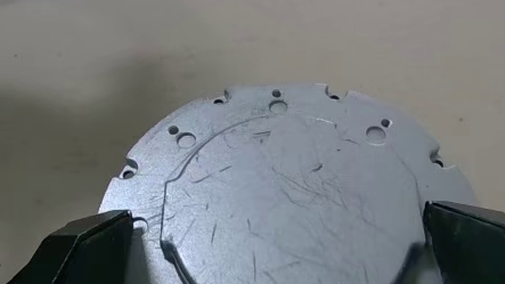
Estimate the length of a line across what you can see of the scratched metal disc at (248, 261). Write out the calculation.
Real span ≈ 6.4 cm
Edges: (129, 261), (437, 261)
Apparent span = 437 - 129 = 308 px
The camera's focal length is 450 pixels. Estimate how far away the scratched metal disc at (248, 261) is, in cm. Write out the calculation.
Depth = focal length × real span / apparent span = 450 × 6.4 / 308 = 9.4 cm
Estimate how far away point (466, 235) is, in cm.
8.2
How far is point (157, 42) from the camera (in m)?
0.20
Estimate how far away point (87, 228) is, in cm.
8.0
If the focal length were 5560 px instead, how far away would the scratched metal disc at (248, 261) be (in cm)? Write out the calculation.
Depth = focal length × real span / apparent span = 5560 × 6.4 / 308 = 115.5 cm
